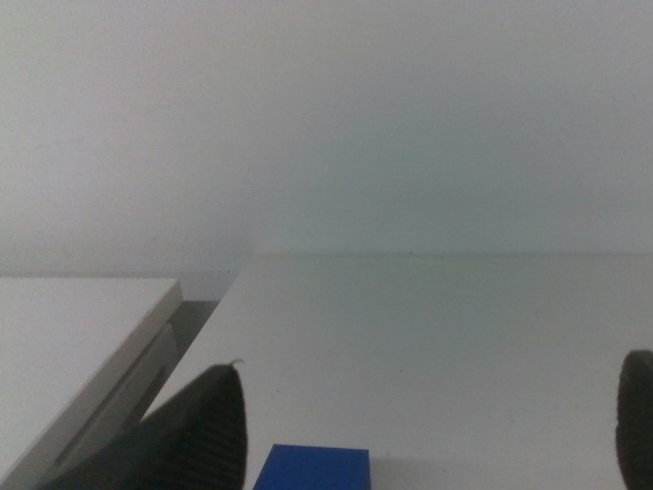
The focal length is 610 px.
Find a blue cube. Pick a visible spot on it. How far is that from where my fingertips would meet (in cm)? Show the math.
Where the fingertips would meet: at (436, 396), depth ≈ 11.9 cm
Blue cube: at (304, 467), depth ≈ 30.3 cm
Ahead = object depth − fingertip depth = 30.3 − 11.9 = 18.4 cm
Right of the fingertips ≈ -5.9 cm
Down from the fingertips ≈ 7.9 cm
Total distance = √(ahead² + right² + down²) = √(18.4² + (-5.9)² + 7.9²) = 20.9 cm
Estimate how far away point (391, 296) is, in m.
0.580
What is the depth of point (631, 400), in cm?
11.2
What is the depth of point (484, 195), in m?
0.630
